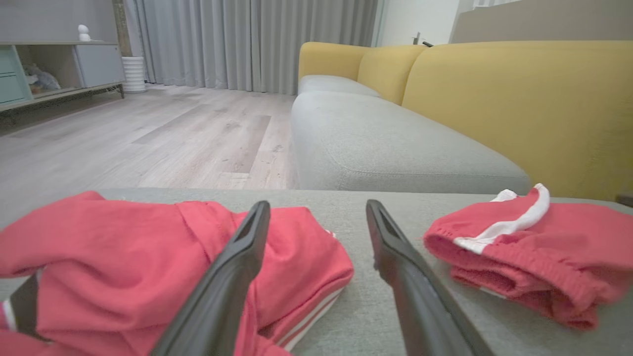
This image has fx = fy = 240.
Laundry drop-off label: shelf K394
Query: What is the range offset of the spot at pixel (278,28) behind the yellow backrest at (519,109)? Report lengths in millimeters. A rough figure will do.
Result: That's about 2286 mm.
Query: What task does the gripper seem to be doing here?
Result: Picking up or folding clothes
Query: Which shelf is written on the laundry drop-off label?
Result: The laundry drop-off label says shelf K394.
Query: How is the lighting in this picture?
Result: The scene is bright and evenly lit, with soft shadows.
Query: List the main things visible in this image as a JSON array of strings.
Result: ["red clothing with white trim", "gripper fingers", "grey and yellow sofa", "wooden floor", "grey curtains", "cabinet", "white ribbed container"]
